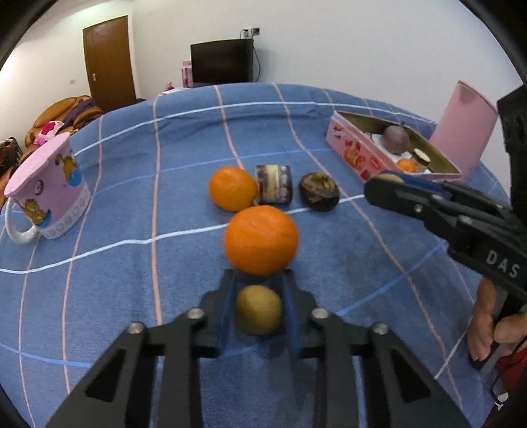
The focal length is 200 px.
1. Taking image rows numbered from the top, is the row of the brown round fruit at (259, 307) minus the row of the dark brown fruit at (319, 189) positive or negative?
a) positive b) negative
a) positive
2. A scan reads the image's pixels row by row starting from the top. Which does it reach first, the dark brown fruit at (319, 189) or the brown round fruit at (259, 307)?
a) the dark brown fruit b) the brown round fruit
a) the dark brown fruit
